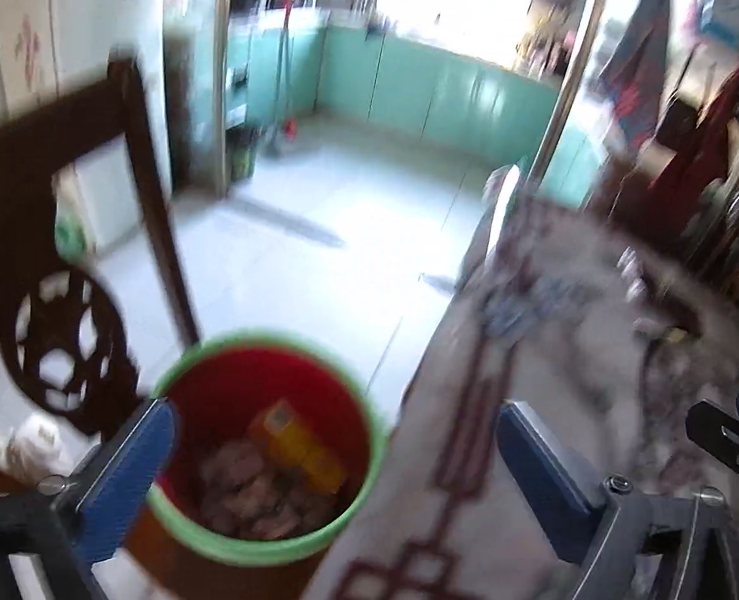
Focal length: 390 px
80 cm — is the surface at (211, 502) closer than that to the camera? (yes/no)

Yes

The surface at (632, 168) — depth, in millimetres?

~951 mm

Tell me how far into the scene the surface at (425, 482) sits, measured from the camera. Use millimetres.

~267 mm

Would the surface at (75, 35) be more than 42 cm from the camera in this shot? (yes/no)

Yes

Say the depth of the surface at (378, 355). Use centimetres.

~126 cm

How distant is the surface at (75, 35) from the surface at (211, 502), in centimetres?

~132 cm

